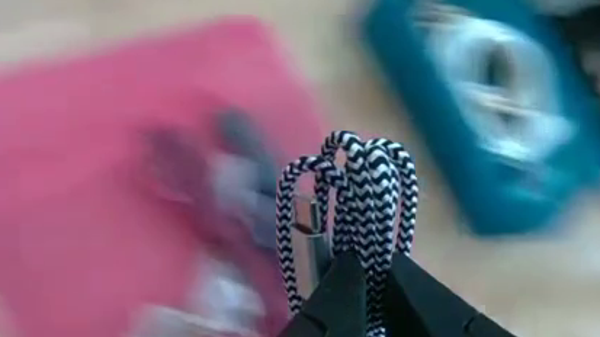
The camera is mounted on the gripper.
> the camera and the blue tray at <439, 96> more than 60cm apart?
No
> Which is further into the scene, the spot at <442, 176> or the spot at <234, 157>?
Looks like the spot at <442, 176>.
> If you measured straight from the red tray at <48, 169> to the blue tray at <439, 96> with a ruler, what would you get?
~27.8cm
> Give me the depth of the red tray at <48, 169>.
Somewhere near 26.5cm.
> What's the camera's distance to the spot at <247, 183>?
Maybe 30.4cm.
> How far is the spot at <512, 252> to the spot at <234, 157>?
It comes to 29.5cm.
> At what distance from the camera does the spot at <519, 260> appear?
Maybe 44.3cm.
